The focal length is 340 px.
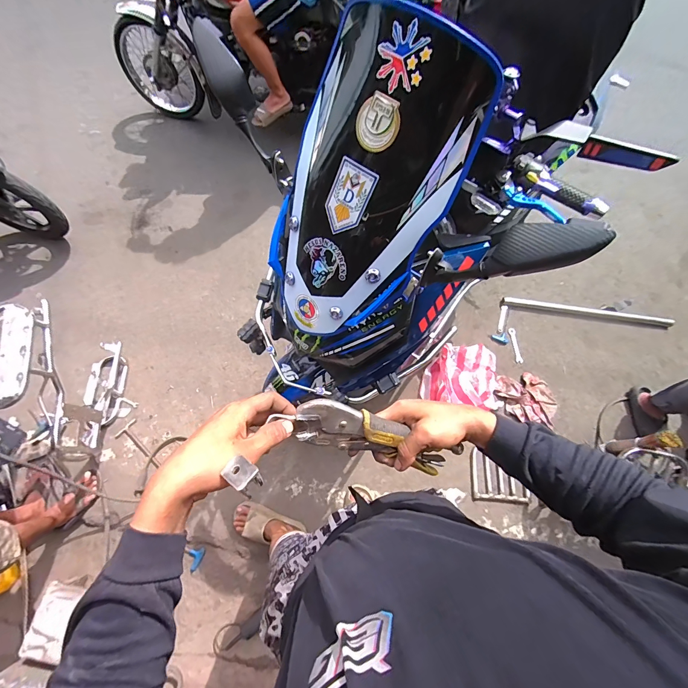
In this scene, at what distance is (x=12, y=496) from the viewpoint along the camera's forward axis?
54.52 inches

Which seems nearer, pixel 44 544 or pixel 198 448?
pixel 198 448

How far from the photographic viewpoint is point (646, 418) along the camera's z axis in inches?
58.78

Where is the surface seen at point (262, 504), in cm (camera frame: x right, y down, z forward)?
(-34.1, 67.2, 140.0)

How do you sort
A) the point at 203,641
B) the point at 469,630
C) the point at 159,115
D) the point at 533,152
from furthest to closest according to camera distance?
the point at 159,115
the point at 203,641
the point at 533,152
the point at 469,630

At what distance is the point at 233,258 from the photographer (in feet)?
6.05

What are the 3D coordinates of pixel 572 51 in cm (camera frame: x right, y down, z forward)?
(55.3, -70.7, 81.1)

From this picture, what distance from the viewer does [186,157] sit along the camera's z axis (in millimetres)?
2201

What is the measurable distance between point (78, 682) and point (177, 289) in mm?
1755

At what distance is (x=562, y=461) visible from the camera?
0.39 m

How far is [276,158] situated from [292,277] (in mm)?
236

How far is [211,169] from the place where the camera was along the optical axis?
2223 mm

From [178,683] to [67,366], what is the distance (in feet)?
4.38

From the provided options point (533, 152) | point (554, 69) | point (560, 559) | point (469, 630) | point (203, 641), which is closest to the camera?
point (469, 630)

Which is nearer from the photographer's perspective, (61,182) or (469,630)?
(469,630)

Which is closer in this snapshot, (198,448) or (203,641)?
(198,448)

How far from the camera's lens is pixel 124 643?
0.905 feet

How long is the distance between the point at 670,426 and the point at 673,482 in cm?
42.2

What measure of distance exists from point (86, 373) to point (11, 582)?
2.741 ft

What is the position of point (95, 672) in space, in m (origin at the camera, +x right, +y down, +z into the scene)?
(-0.195, 0.258, 0.263)

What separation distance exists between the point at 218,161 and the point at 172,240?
0.74m

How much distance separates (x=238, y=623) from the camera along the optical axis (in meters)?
1.30

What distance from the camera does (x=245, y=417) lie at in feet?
1.17
